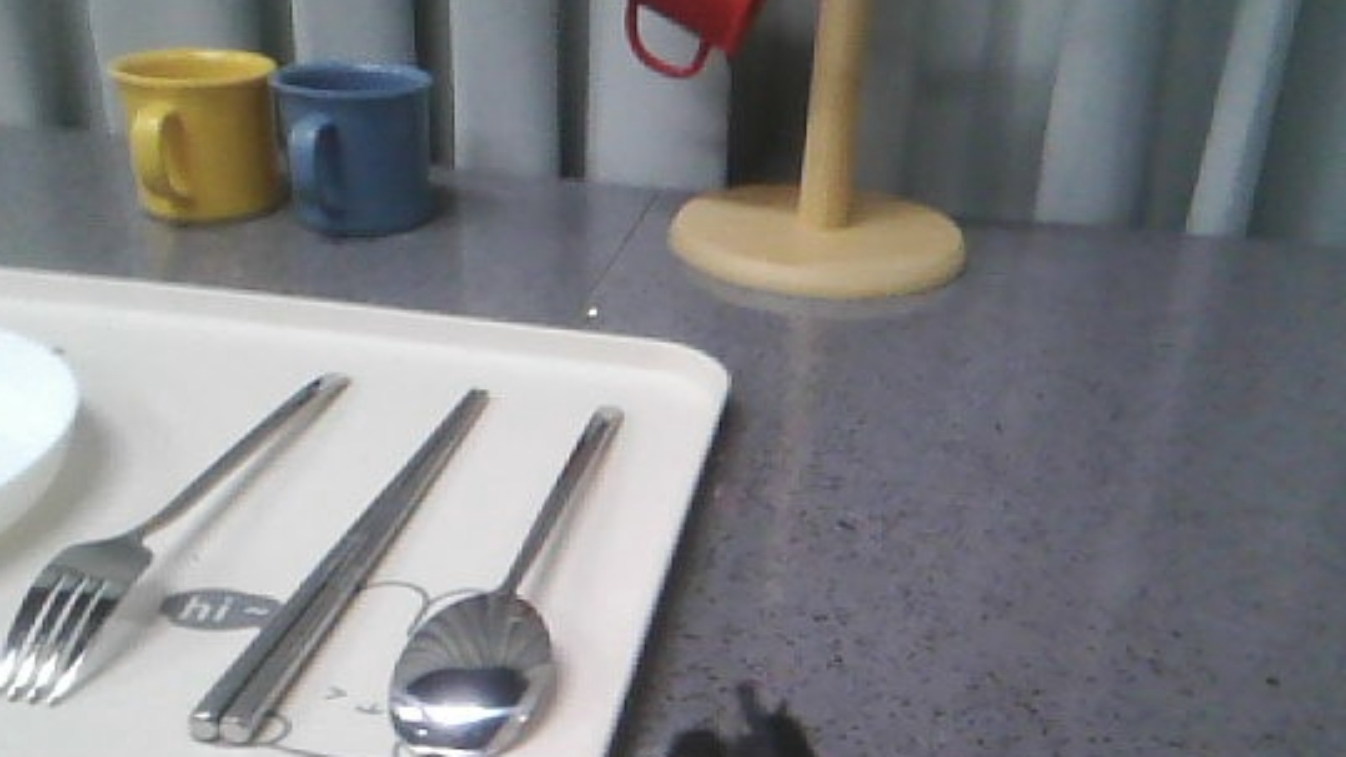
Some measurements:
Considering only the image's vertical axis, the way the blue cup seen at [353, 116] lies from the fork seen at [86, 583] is up.
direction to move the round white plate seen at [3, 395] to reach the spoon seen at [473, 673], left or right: right
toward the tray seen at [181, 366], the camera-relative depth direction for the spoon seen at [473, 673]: farther
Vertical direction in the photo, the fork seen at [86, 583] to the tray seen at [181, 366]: up.
